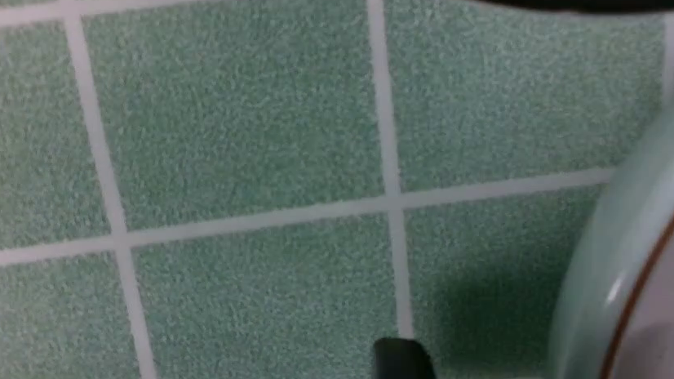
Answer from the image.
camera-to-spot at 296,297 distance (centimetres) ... 13
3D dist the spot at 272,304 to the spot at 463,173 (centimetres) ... 4
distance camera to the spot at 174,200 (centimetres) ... 12
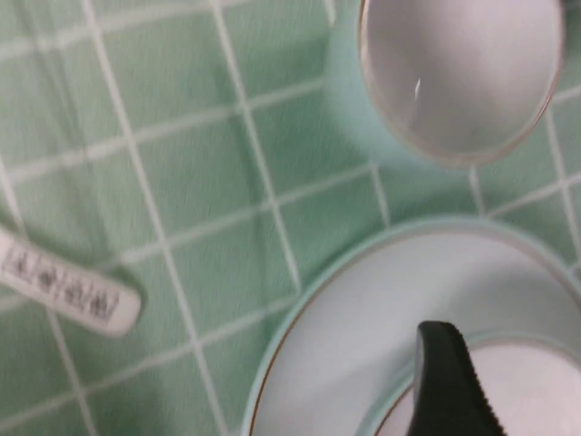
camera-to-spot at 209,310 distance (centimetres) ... 22
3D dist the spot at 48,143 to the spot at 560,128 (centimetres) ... 22
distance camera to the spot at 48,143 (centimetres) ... 20
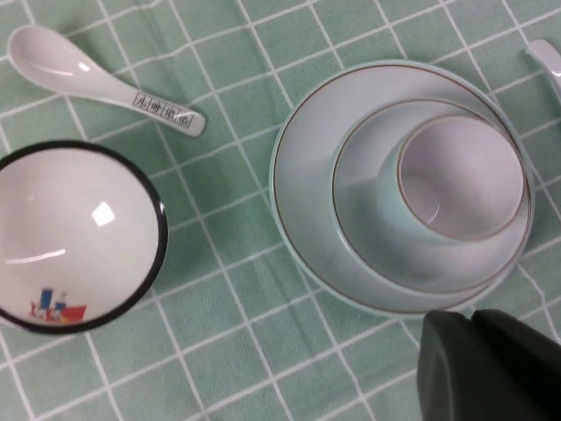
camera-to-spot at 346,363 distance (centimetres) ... 35
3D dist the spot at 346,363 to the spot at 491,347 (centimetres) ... 26
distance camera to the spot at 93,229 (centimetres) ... 32
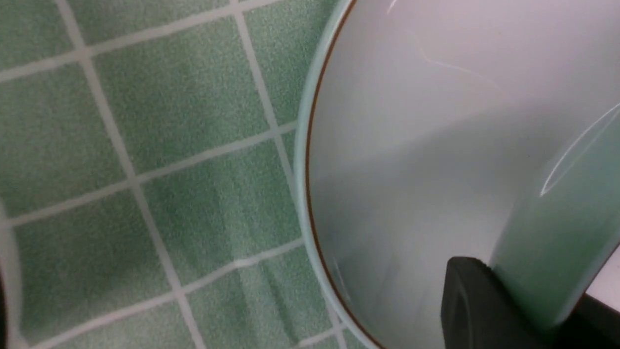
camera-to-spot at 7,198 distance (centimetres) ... 13
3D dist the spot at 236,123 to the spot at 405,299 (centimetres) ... 9
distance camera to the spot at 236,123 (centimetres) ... 14
